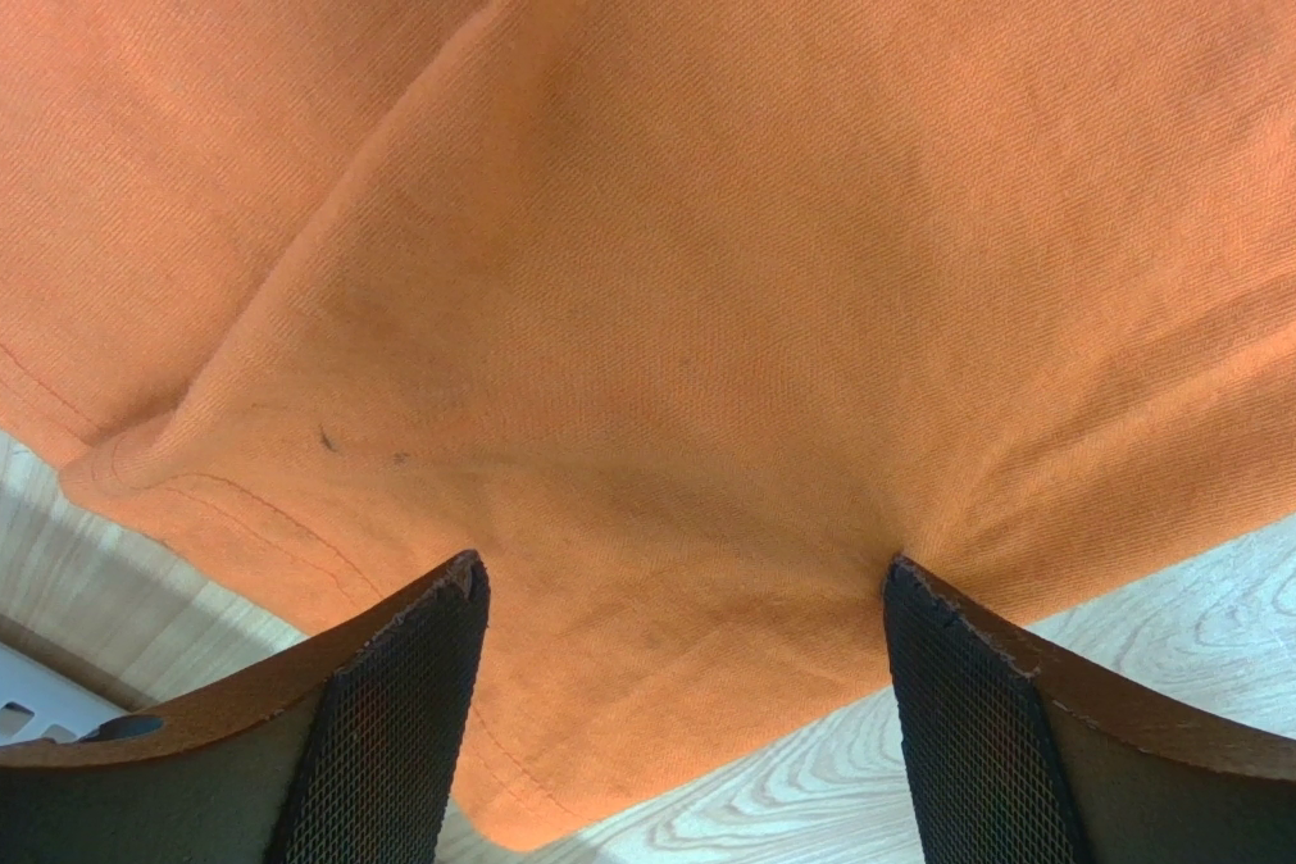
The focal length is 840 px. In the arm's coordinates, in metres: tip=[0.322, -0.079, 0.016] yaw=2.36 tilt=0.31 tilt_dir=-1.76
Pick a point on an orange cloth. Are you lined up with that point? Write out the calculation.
Orange cloth: pixel (690, 299)
Spot straight below the gripper: (683, 574)
Offset right in the picture ~ 0.001 m
Offset up in the picture ~ 0.053 m
Picture right, in the arm's axes = (cos(yaw), sin(yaw)) = (cos(2.36), sin(2.36)) = (-0.710, 0.704)
Picture up, in the arm's axes = (-sin(yaw), cos(yaw)) = (-0.704, -0.710)
Move = offset right * picture right + offset up * picture up = 0.001 * (-0.710, 0.704) + 0.053 * (-0.704, -0.710) = (-0.038, -0.037) m
New position = tip + move = (0.322, -0.079) + (-0.038, -0.037) = (0.284, -0.116) m
Distance to move = sqrt((-0.038)**2 + (-0.037)**2) = 0.053 m
Lined up (within 0.02 m)? 0.053 >= 0.02, so no
